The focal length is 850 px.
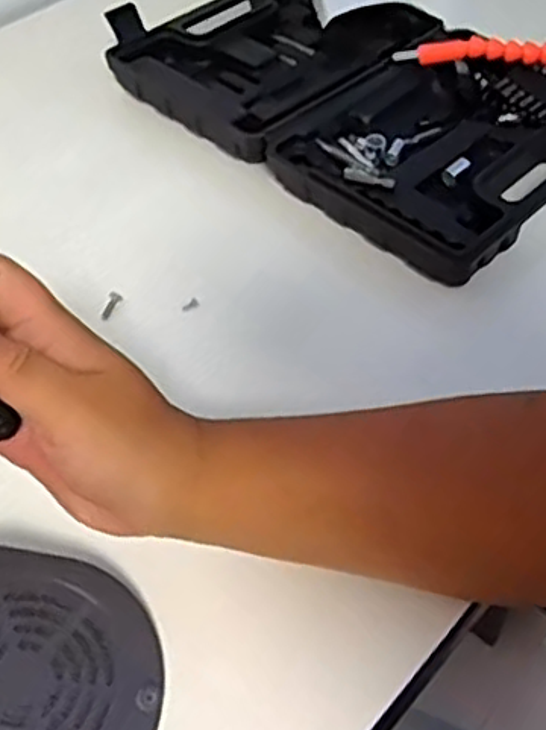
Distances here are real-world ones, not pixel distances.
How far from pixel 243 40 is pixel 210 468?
0.432 meters

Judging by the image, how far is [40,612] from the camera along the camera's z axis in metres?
0.364

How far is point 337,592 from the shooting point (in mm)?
368

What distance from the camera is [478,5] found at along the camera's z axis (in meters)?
1.052

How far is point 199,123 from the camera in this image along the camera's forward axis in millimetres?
592

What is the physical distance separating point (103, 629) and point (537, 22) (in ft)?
3.018

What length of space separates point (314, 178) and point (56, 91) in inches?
10.93

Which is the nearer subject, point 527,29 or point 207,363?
point 207,363

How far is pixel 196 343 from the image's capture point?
49.4 cm

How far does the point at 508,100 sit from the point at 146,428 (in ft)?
1.310

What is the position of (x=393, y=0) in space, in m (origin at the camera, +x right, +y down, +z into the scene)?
(0.097, -0.294, 0.664)

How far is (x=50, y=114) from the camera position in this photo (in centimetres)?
66.9

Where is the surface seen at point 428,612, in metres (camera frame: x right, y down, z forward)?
(0.066, 0.104, 0.365)

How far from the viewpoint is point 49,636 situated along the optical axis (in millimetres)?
360

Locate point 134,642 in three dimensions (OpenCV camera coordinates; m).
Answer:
(-0.058, 0.116, 0.370)

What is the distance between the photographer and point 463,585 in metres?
0.358

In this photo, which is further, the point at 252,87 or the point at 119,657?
the point at 252,87

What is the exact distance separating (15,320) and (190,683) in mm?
163

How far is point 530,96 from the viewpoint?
1.882 feet

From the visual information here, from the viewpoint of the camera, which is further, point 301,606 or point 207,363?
point 207,363

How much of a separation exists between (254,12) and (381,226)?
0.994ft

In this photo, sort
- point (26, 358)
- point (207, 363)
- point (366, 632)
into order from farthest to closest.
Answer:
point (207, 363) > point (366, 632) > point (26, 358)

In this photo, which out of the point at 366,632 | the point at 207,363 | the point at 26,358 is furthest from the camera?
the point at 207,363
